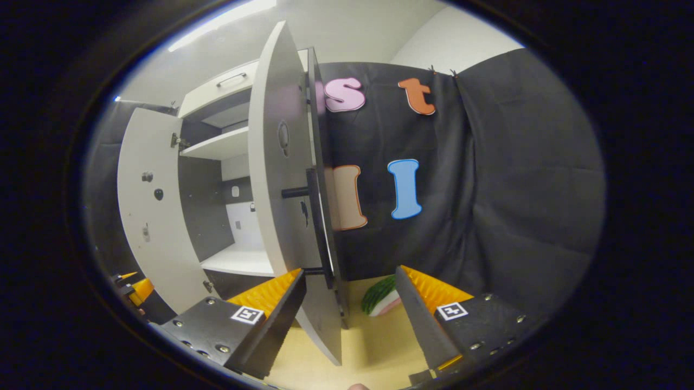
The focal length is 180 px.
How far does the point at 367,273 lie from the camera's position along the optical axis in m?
0.786

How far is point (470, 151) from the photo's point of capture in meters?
0.693

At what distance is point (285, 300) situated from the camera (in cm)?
9.0

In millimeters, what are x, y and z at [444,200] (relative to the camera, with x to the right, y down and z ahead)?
(458, 8, 727)

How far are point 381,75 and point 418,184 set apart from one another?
64.2 cm

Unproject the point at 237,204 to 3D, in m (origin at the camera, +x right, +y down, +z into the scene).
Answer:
(-0.470, 0.025, 0.631)

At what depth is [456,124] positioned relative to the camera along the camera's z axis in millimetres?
669

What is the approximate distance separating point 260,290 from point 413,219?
0.743m

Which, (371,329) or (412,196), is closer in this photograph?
(371,329)

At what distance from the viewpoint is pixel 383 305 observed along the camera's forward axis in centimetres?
51.5

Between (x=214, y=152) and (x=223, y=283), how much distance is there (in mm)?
590

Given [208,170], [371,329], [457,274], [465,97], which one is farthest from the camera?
[457,274]

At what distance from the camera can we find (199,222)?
451 millimetres

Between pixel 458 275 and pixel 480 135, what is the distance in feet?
3.019

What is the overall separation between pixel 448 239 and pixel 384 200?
1.405 feet

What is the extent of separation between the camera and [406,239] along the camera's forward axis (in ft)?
2.489

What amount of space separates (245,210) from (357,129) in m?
0.609

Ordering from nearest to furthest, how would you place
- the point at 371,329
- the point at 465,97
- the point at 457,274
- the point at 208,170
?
the point at 371,329
the point at 208,170
the point at 465,97
the point at 457,274

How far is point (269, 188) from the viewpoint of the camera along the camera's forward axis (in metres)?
0.129

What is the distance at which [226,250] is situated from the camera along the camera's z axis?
1.792ft

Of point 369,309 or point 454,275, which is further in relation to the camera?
point 454,275

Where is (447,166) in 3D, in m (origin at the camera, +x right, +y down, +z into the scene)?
(0.467, -0.175, 0.707)
